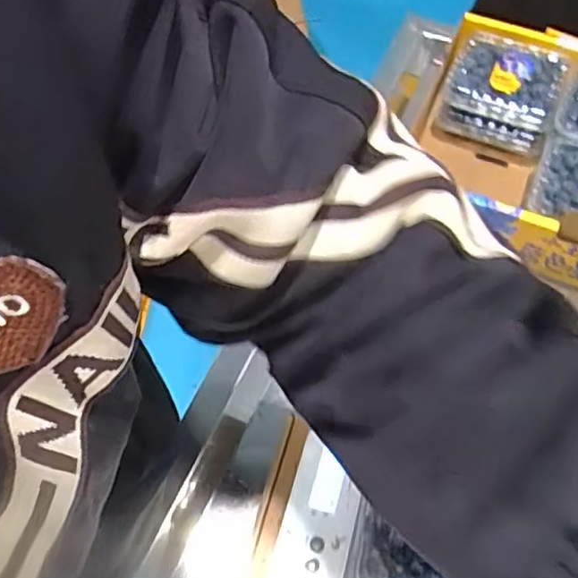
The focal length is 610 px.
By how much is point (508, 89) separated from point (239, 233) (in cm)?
57.9

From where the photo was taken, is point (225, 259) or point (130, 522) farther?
point (130, 522)

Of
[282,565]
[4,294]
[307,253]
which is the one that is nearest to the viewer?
[4,294]

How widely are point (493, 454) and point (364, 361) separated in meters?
0.061

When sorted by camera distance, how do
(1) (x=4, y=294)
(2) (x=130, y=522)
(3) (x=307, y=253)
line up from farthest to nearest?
(2) (x=130, y=522), (3) (x=307, y=253), (1) (x=4, y=294)

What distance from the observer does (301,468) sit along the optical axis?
456 mm

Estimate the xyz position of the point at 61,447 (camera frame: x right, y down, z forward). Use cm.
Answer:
(-7.3, 5.1, 19.9)

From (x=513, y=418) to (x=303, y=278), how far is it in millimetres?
92

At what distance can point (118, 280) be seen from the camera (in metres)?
0.192

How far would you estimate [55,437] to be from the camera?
0.651 ft

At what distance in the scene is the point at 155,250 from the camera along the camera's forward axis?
0.692 feet

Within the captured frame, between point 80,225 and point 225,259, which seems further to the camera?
point 225,259

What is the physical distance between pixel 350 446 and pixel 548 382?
0.089 metres

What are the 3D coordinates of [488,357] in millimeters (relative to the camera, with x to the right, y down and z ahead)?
(74, 25, 223)

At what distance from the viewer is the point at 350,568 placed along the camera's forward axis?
15.38 inches

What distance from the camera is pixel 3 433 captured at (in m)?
0.179

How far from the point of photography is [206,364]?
54.8 cm

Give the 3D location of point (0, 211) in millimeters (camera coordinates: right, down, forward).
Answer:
(-71, -19, 156)

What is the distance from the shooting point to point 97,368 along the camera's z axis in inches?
8.13

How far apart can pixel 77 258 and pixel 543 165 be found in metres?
0.568

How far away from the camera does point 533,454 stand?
0.667 ft

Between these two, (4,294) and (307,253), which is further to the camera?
(307,253)

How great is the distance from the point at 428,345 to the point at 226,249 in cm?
8.4
